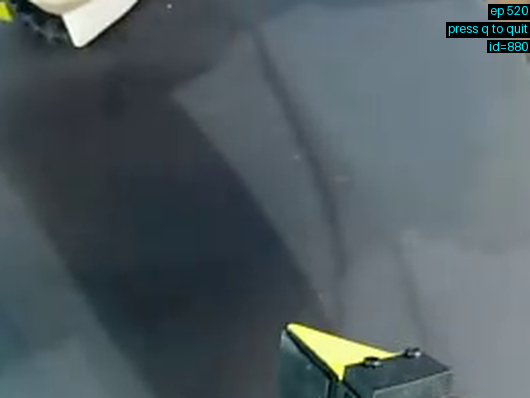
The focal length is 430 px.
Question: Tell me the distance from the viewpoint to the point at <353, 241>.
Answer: 0.355 m

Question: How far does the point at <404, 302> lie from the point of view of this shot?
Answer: 0.359 m

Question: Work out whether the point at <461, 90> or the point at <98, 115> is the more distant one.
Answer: the point at <461, 90>

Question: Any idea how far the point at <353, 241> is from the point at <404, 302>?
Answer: 0.074 m

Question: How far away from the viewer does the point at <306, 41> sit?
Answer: 0.374 m

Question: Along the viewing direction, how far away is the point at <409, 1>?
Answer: 0.408 m

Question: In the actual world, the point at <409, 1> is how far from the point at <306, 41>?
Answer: 0.140 m

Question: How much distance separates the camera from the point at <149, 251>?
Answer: 0.319 m

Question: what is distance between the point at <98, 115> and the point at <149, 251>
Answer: 0.118 m

